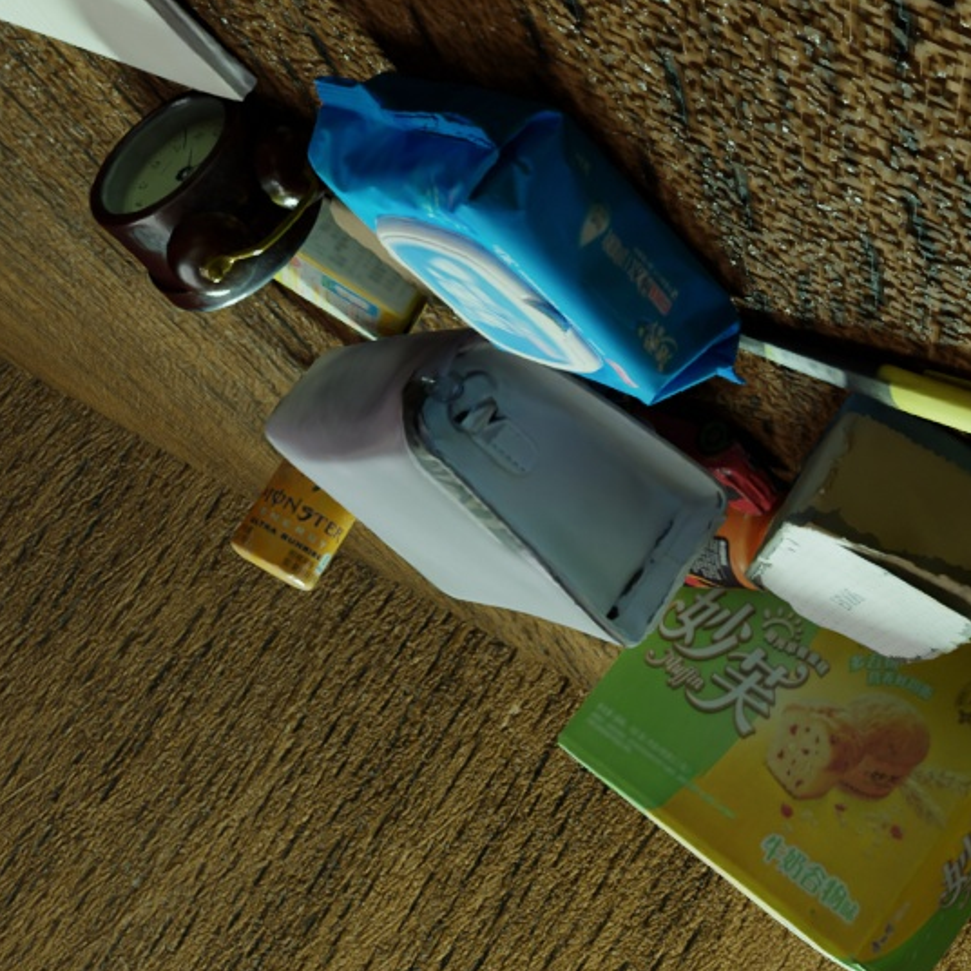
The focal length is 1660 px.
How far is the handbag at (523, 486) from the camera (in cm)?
74.1
